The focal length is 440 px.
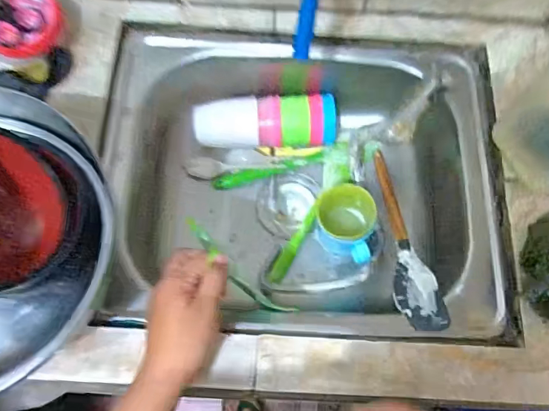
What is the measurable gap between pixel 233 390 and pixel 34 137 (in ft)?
1.05

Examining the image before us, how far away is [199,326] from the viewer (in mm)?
376

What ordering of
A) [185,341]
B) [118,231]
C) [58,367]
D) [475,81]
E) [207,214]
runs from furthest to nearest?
[207,214]
[475,81]
[118,231]
[58,367]
[185,341]

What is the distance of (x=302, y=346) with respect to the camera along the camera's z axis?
45.2cm

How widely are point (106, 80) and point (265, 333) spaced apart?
0.37 meters

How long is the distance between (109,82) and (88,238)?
21.8 centimetres

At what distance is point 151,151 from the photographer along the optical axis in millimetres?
629

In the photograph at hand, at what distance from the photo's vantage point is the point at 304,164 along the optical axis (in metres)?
0.69

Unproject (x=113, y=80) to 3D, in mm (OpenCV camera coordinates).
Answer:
(-209, -163, 565)

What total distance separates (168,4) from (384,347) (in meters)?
0.52

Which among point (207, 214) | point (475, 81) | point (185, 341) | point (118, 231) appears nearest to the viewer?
point (185, 341)

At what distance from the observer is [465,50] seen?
0.60 metres

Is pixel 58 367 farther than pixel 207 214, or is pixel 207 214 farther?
pixel 207 214

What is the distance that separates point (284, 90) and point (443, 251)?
337mm

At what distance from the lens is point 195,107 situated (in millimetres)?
641

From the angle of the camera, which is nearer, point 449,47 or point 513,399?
point 513,399

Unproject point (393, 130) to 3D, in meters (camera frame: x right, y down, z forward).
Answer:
(0.155, -0.098, 0.570)

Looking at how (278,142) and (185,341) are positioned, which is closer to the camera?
(185,341)

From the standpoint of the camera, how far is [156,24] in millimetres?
587

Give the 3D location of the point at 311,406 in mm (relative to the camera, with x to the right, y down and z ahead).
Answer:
(100, 546, 1179)

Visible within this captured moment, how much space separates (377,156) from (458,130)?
0.13 m

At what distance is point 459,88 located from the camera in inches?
23.45

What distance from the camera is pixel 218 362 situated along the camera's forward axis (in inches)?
17.76
